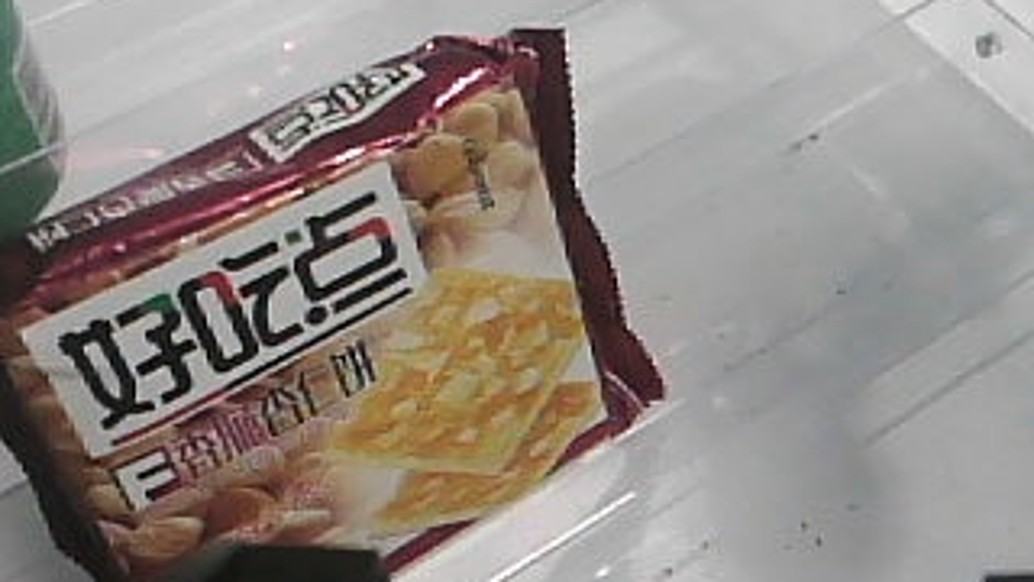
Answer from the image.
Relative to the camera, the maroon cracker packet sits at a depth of 0.344 m.
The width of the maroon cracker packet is 0.134 m.
